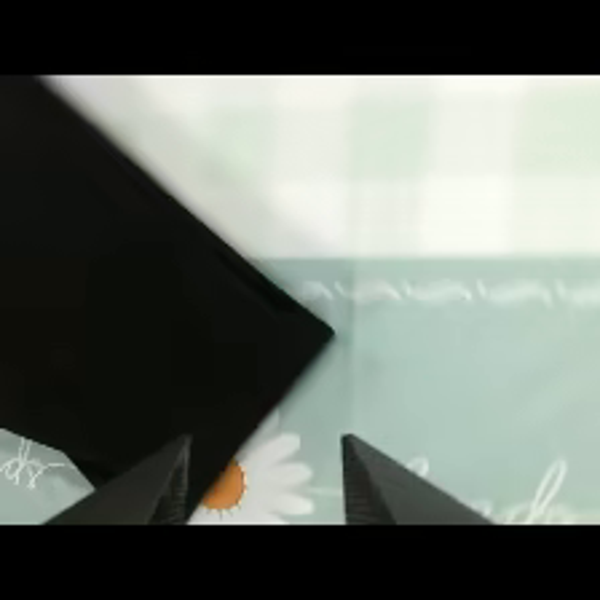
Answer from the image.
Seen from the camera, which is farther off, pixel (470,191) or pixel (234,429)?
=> pixel (234,429)
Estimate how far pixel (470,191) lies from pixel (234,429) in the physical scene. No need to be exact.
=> 0.18 m
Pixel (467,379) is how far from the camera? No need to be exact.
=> 0.31 m
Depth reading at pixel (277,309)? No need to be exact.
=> 0.33 m
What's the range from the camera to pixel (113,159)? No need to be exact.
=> 0.33 m
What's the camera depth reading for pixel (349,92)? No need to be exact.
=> 0.31 m
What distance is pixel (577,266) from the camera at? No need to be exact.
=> 0.29 m
